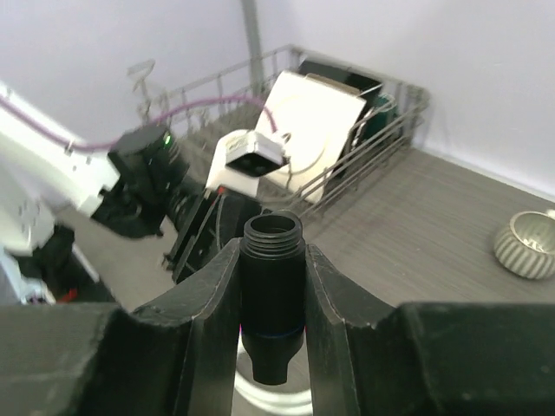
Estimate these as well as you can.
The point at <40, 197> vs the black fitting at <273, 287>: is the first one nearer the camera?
Nope
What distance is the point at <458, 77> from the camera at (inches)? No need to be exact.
Roughly 27 in.
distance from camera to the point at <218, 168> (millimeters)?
About 313 mm.
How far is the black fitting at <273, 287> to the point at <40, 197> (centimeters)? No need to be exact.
Just about 90 cm.
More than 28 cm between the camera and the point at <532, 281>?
Yep
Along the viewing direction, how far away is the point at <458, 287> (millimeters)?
The point at <458, 287> sits about 555 mm away.
